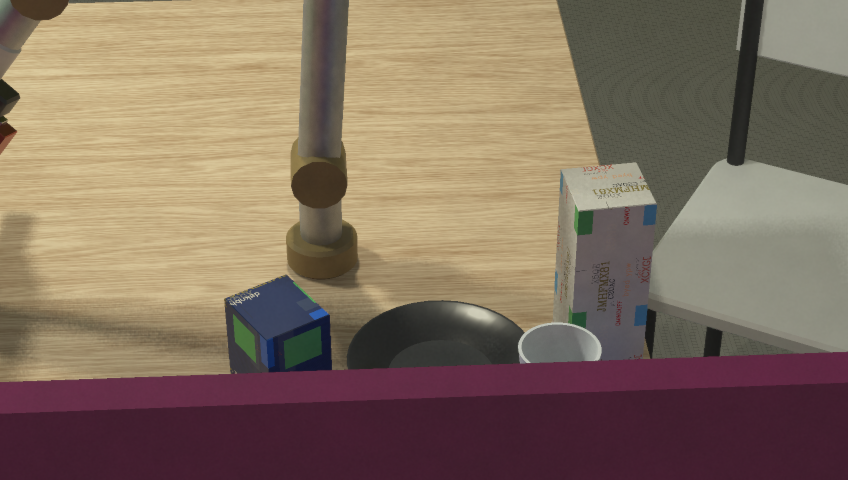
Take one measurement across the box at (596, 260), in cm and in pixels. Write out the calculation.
Actual size ≈ 9.3 cm
Edge pixels: (556, 258), (651, 263)
Apparent size = sqrt((651 - 556)^2 + (263 - 258)^2) = 95 px
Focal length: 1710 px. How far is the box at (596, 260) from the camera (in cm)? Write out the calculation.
Distance = focal length * actual size / apparent size = 1710 * 9.3 / 95 = 167.4 cm
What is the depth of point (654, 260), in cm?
252.6
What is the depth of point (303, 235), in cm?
175.6
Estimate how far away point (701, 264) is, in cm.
251.8
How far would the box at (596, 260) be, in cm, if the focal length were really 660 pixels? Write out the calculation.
Distance = focal length * actual size / apparent size = 660 * 9.3 / 95 = 64.6 cm
